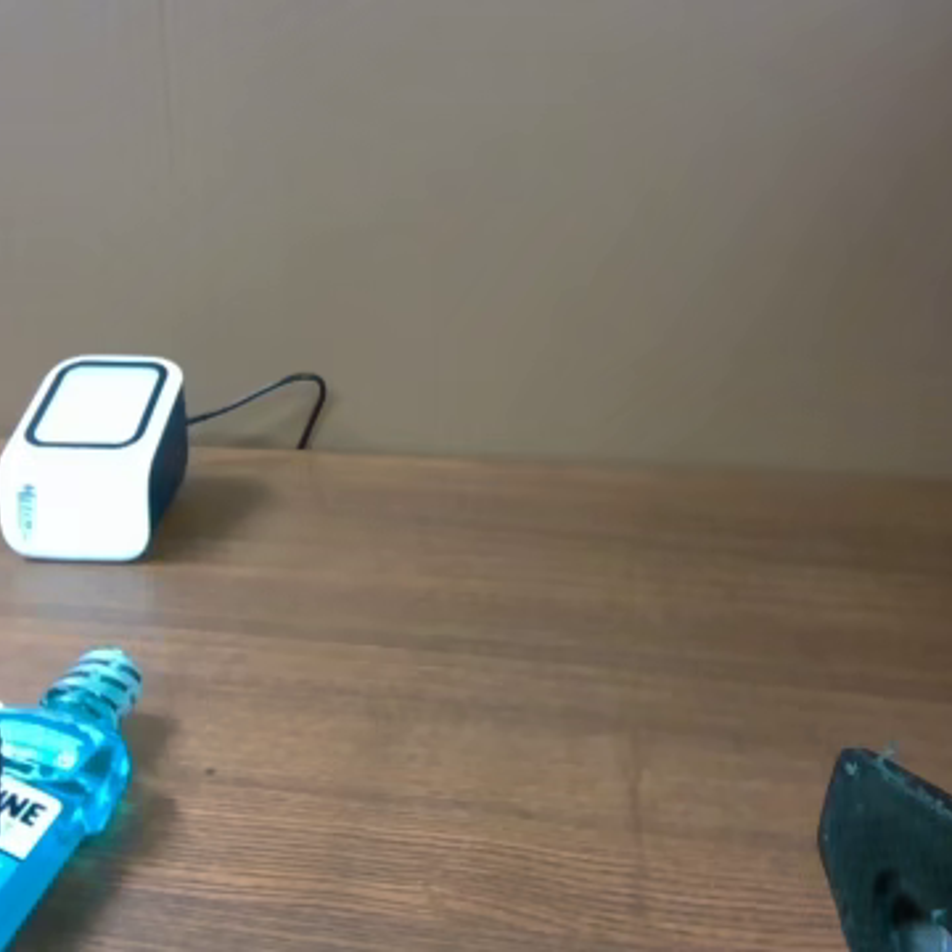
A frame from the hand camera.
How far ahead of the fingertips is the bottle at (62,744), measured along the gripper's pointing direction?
166 millimetres.
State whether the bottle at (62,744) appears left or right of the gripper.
Left.
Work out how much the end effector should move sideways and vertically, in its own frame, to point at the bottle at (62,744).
Left by 126 millimetres; down by 145 millimetres.
